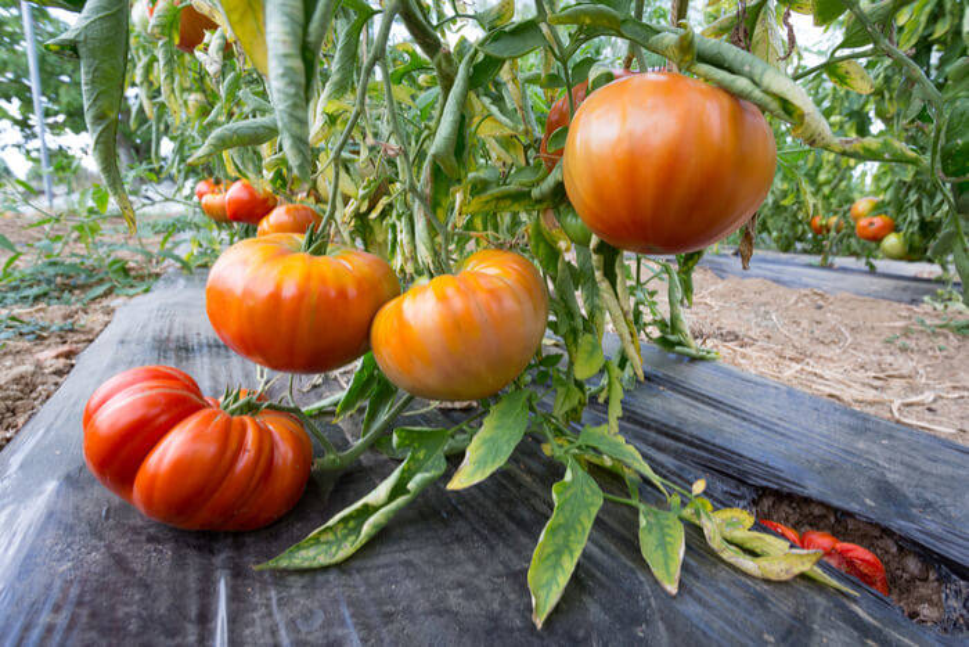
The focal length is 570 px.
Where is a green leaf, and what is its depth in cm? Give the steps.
Pixel: (371, 504)
Edges: (256, 568), (447, 435)
Apparent size = √((447 - 256)² + (568 - 435)²) = 233 px
Actual size ≈ 11.9 cm
Distance = focal length · actual size / apparent size = 570 · 11.9 / 233 = 29.1 cm
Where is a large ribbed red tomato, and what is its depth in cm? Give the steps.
Pixel: (194, 452)
Edges: (83, 419), (302, 491)
Apparent size = √((302 - 83)² + (491 - 419)²) = 231 px
Actual size ≈ 11.8 cm
Distance = focal length · actual size / apparent size = 570 · 11.8 / 231 = 29.1 cm
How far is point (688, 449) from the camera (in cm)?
42.7
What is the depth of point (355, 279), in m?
0.28
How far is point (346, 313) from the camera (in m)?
0.28
